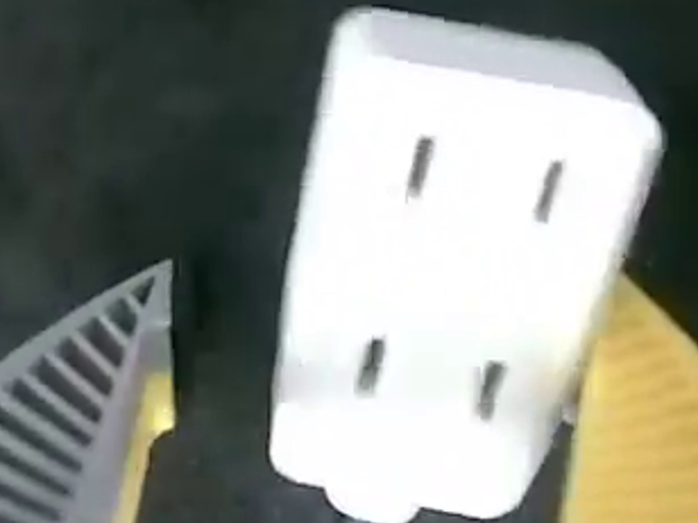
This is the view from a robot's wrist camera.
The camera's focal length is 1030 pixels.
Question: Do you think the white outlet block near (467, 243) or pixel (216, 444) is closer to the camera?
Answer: white outlet block near (467, 243)

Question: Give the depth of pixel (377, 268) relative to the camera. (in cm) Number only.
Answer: 9.9

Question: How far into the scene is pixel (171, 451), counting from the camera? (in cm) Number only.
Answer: 13.7

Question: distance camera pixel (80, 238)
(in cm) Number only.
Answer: 12.6

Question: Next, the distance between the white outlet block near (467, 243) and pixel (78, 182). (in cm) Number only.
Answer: 5.2

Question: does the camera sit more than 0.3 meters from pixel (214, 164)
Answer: No

